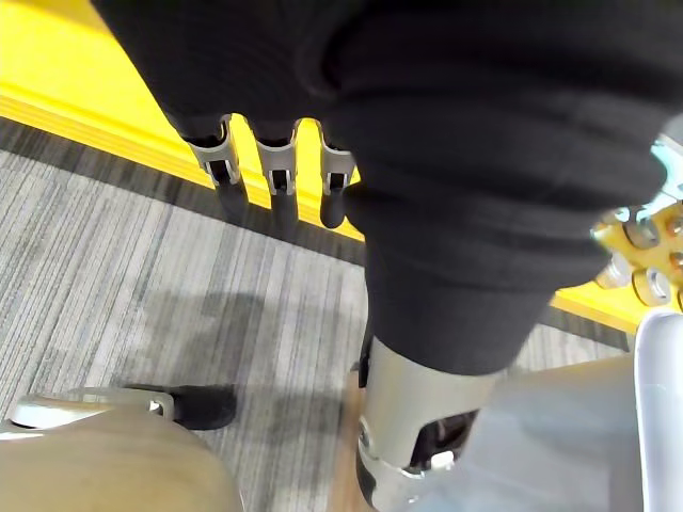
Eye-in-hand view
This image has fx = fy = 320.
Given the point at (668, 351) and the point at (286, 377), the farther one from the lens is the point at (286, 377).
The point at (202, 230) is at a depth of 59.6 cm.
Looking through the camera, the point at (394, 317) is about 7.5 cm away.
The estimated distance from the point at (668, 351) to the point at (202, 230) is 63.4 cm.
Seen from the camera, the point at (517, 262) lies at a depth of 5.8 cm.
Of the two, the point at (399, 253) and the point at (461, 411), the farther is the point at (461, 411).
The point at (517, 262) and the point at (399, 253) are 2.2 cm apart.
